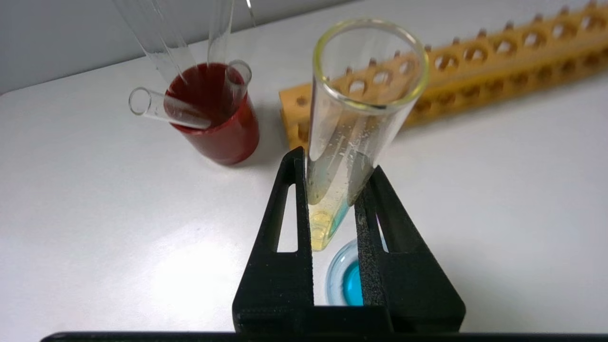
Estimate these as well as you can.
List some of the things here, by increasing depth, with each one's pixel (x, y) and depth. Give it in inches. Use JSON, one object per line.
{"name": "wooden test tube rack", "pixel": [485, 69], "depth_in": 11.2}
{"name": "red plastic cup", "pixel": [229, 140], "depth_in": 12.0}

